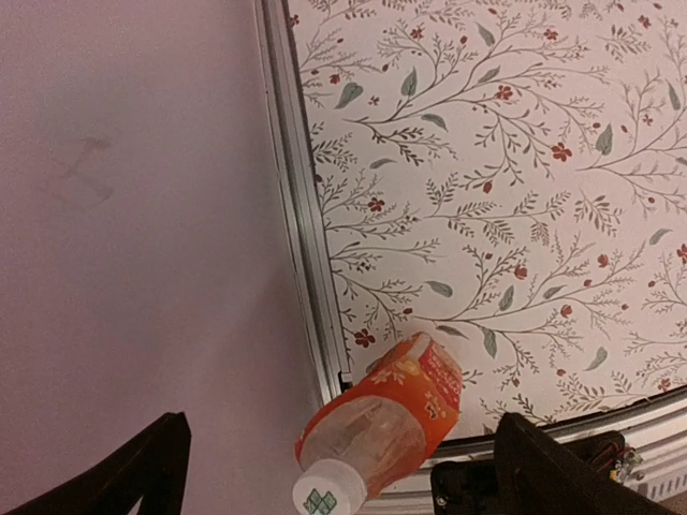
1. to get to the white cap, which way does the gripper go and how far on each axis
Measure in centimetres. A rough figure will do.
0 cm left / 6 cm down / 2 cm forward.
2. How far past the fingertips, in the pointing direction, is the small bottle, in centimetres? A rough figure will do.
5 cm.
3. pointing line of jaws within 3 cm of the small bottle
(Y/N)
N.
